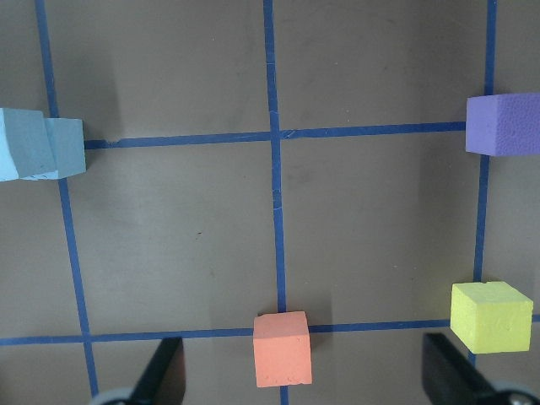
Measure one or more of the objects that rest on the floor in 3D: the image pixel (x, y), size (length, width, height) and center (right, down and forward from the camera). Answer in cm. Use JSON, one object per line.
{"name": "orange foam block", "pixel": [281, 341], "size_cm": [6.2, 6.1, 6.1], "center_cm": [1.4, 16.5, 45.6]}

